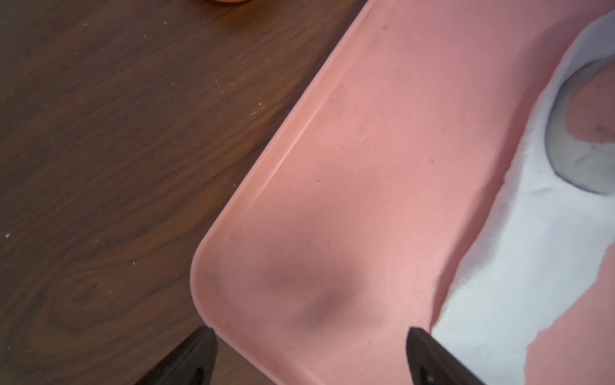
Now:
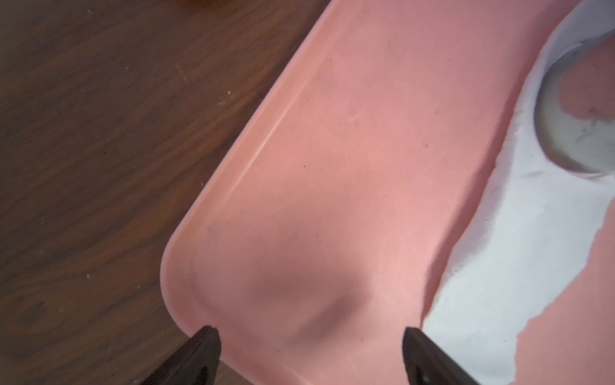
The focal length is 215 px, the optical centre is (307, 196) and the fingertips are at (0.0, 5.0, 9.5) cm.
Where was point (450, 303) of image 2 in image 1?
[457, 313]
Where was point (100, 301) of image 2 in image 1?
[143, 286]
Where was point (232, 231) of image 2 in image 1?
[252, 238]
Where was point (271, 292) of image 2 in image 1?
[286, 294]
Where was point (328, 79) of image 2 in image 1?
[340, 103]
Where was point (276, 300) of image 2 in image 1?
[291, 301]
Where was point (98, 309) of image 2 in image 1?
[140, 293]
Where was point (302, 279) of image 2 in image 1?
[314, 284]
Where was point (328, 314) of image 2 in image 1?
[340, 315]
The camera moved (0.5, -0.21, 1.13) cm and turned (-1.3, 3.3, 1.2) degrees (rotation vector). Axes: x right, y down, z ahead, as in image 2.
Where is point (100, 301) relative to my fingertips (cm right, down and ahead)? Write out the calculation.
Match in image 1: (143, 286)
Lens distortion: small
Corrected for the turn = (143, 286) rotated by (1.3, -3.3, -1.2) degrees = (126, 288)
Parallax in x = 126 - 100 = 26 px
Pixels from centre = 126 - 307 = -181 px
Depth = (focal length * move right - pixels from centre * move ahead) / parallax = (215 * 0.5 - (-181) * 1.13) / 26 = (107.5 - (-204.53)) / 26 = 312.03 / 26 = 12.0 cm
Right of the camera ≈ -11.6 cm
Down from the camera ≈ 5.5 cm
Offset = (right, down, depth) - fingertips = (-11.6, 5.5, 12.0) - (0.0, 5.0, 9.5) = (-11.6, 0.5, 2.5) cm
Would the fingertips close on that exact spot? no
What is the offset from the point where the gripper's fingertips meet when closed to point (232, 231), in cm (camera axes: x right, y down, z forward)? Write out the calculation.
Match in image 1: (252, 238)
Lens distortion: small
Corrected for the turn = (252, 238) rotated by (1.3, -3.3, -1.2) degrees = (240, 235)
Parallax in x = 240 - 232 = 8 px, too small to triangulate
Estimated depth ≈ 12.0 cm
Right of the camera ≈ -4.2 cm
Down from the camera ≈ 1.8 cm
Offset = (right, down, depth) - fingertips = (-4.2, 1.8, 12.0) - (0.0, 5.0, 9.5) = (-4.2, -3.2, 2.5) cm
Would the fingertips close on that exact spot? no
